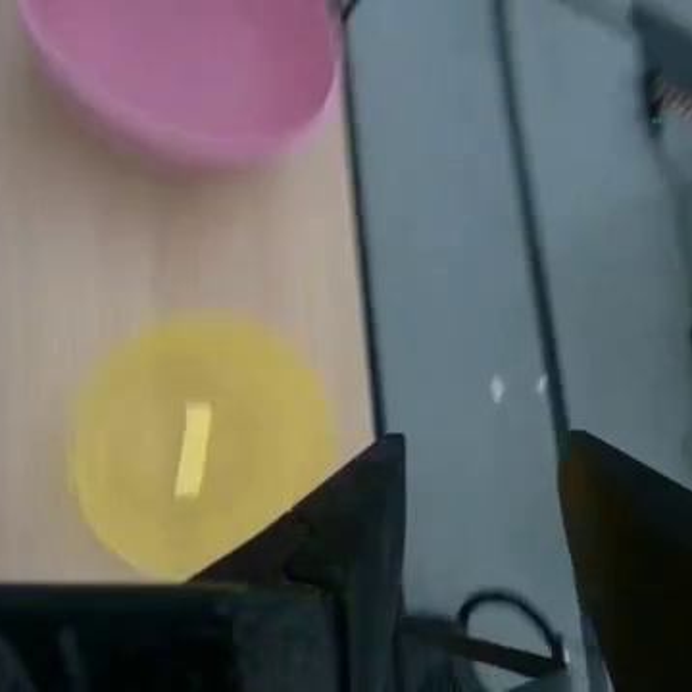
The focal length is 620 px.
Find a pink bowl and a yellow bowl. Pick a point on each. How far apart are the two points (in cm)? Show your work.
Pink bowl: at (200, 75), depth: about 34.2 cm
Yellow bowl: at (200, 444), depth: about 31.3 cm
Offset in the image plane: about 20.1 cm
Depth offset = 34.2 - 31.3 = 2.9 cm
Straight-line distance = sqrt(offset in the image plane^2 + depth offset^2) = sqrt(20.1^2 + 2.9^2) = 20.3 cm
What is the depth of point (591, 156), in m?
2.11
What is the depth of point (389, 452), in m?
0.09
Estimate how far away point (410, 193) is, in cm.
162.7
